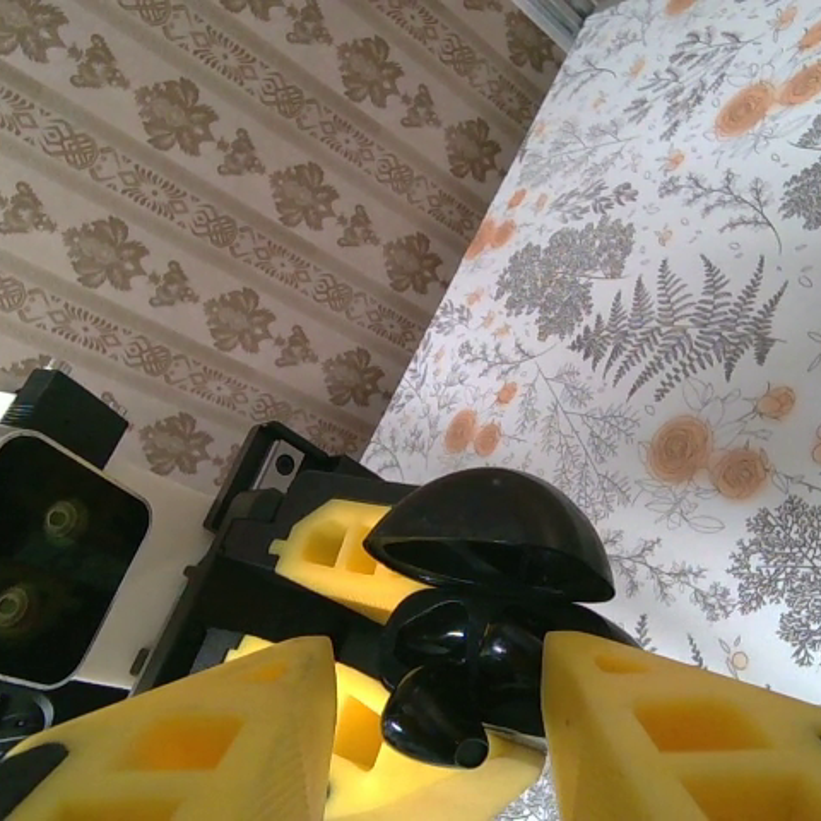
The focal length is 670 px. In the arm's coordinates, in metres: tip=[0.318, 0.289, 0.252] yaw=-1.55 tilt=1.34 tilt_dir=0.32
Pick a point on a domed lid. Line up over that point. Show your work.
Domed lid: at (491, 529)
Spot straight below the gripper: (493, 681)
Gap right in the image: about 0.011 m
Gap up in the image: about 0.018 m
Image right, in the arm's axes = (cos(yaw), sin(yaw)) = (cos(-1.55), sin(-1.55)) = (0.021, -1.000)
Image up, in the arm's axes = (-sin(yaw), cos(yaw)) = (1.000, 0.021)
Move = gap right * image right + gap up * image up = 0.011 * (0.021, -1.000) + 0.018 * (1.000, 0.021) = (0.018, -0.011) m
Goal = tip + move = (0.318, 0.289) + (0.018, -0.011) = (0.336, 0.278) m
Length of the move = sqrt(0.018^2 + (-0.011)^2) = 0.021 m
Already lined up (within 0.02 m)? 0.021 >= 0.02, so no
